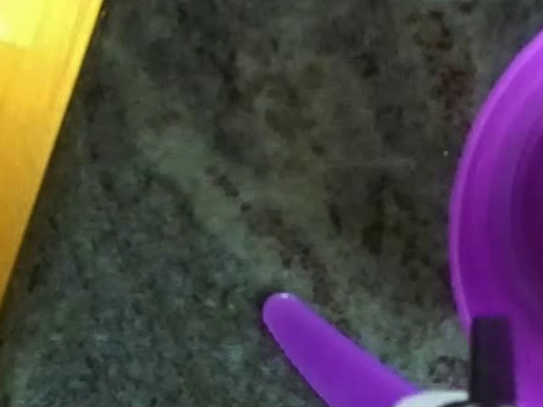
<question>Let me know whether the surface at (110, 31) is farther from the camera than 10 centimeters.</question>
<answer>Yes.</answer>
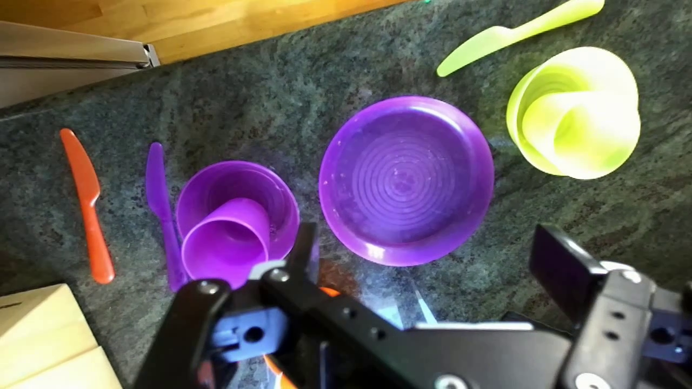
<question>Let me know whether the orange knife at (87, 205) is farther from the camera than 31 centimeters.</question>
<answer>Yes.</answer>
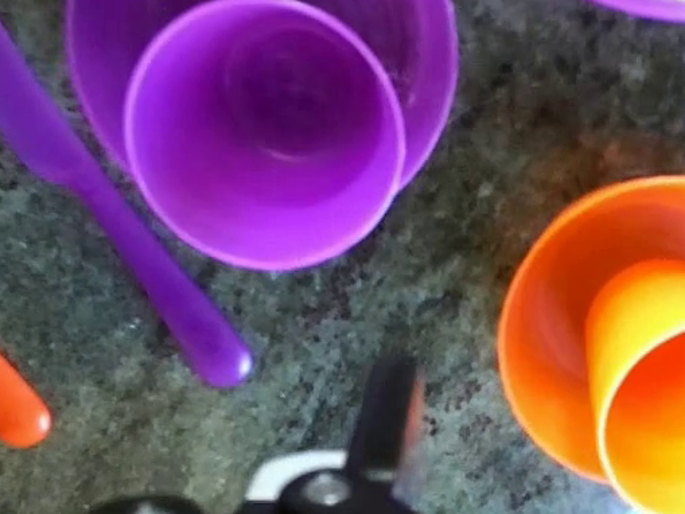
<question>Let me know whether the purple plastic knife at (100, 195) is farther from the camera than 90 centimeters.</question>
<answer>No.</answer>
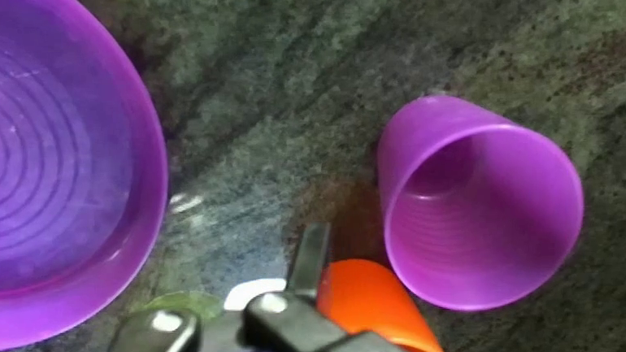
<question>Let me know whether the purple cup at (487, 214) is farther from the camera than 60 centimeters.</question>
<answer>No.</answer>
